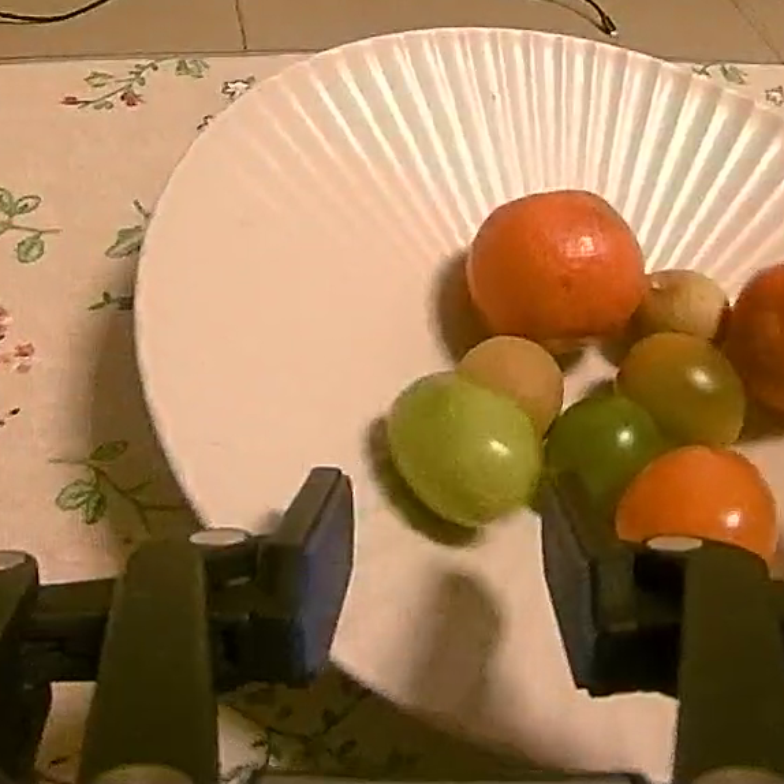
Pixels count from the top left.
If the robot picked up the white plate seen at <298, 273> and carried it over to the glossy green tomato seen at <465, 447>, would it move up or down in the image? Answer: Down.
Is the glossy green tomato seen at <465, 447> too wide for a parallel gripper with a 0.01m stroke? Answer: Yes.
Horizontal direction for moving the glossy green tomato seen at <465, 447> to the orange tomato seen at <700, 489>? (left/right) Answer: Right.
Which 3D move takes the white plate seen at <298, 273> to the green fruit seen at <678, 379>, stated as camera left/right, up/down and forward/back distances? Roughly is fine. Answer: Right by 0.09m, down by 0.02m and back by 0.00m.
As the frame is displayed, does the white plate seen at <298, 273> sit down or up from the orange tomato seen at <700, 489>? Answer: Up.
